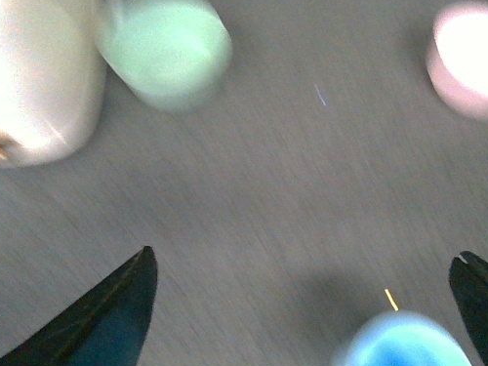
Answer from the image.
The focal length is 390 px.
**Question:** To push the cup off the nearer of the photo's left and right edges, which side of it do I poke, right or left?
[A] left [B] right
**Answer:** [A] left

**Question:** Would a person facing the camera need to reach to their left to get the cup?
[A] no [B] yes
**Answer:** [B] yes

